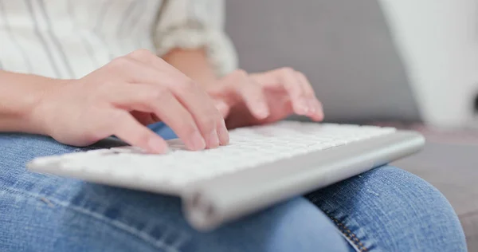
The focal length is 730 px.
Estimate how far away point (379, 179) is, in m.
0.685
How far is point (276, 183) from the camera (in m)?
0.497
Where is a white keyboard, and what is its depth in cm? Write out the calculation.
Pixel: (207, 159)
Edge pixels: (32, 169), (395, 131)
Span in the image = √((395 - 32)² + (169 - 131)²) = 365 px
Real span ≈ 28.0 cm
Depth = focal length × real span / span in the image = 730 × 28.0 / 365 = 56.0 cm
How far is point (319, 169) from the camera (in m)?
0.539
